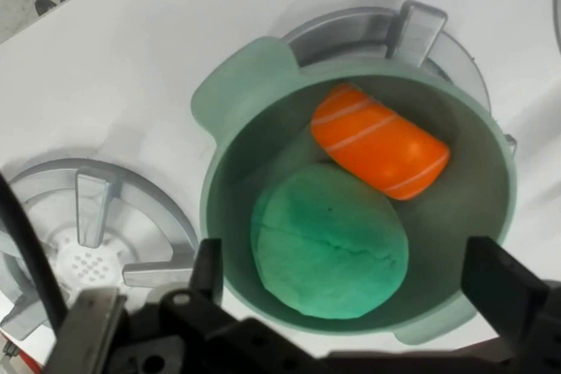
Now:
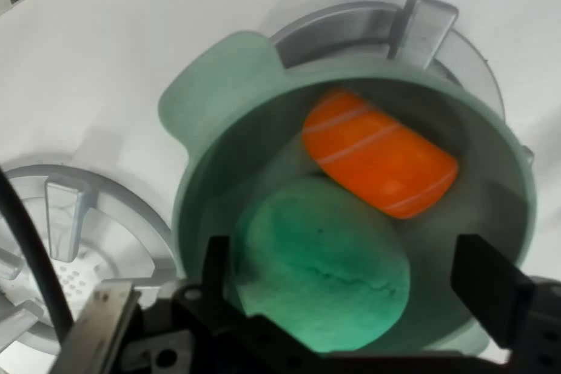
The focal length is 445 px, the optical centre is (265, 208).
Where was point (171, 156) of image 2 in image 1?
[188, 149]
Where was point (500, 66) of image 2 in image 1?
[486, 63]
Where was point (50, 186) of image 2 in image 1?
[81, 177]
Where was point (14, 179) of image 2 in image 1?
[44, 172]
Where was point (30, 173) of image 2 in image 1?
[59, 166]
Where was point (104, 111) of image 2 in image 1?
[128, 108]
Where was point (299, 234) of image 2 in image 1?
[312, 212]
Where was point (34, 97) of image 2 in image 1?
[63, 96]
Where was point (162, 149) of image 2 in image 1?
[180, 143]
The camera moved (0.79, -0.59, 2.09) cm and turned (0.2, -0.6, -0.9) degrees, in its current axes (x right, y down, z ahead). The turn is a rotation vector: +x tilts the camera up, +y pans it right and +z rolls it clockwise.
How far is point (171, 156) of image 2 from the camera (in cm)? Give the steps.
In image 1: (188, 149)
Lens distortion: small
Corrected for the turn = (188, 149) rotated by (-0.2, 0.6, 0.9) degrees = (194, 150)
Parallax in x = 194 − 171 = 23 px
Pixels from centre = 194 − 265 = -71 px
Depth = (focal length × move right − pixels from centre × move ahead) ÷ parallax = (445 × 0.79 − (-71) × 2.09) ÷ 23 = (351.55 − (-148.39)) ÷ 23 = 499.94 ÷ 23 = 21.7 cm
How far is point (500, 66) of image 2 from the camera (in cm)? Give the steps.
In image 1: (486, 63)
Lens distortion: small
Corrected for the turn = (486, 63) rotated by (-0.2, 0.6, 0.9) degrees = (494, 67)
Parallax in x = 494 − 500 = -6 px, too small to triangulate
Depth by eye ≈ 18.9 cm
